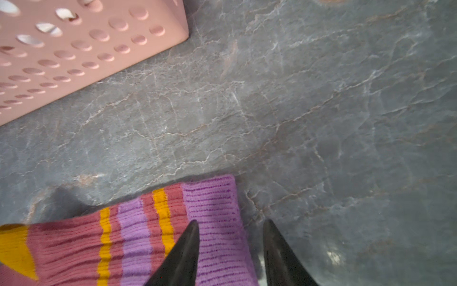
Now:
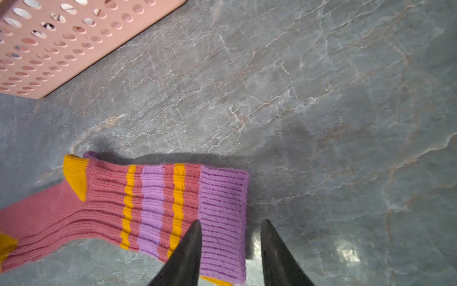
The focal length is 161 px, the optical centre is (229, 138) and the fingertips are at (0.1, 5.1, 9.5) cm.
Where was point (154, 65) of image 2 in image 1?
[144, 117]
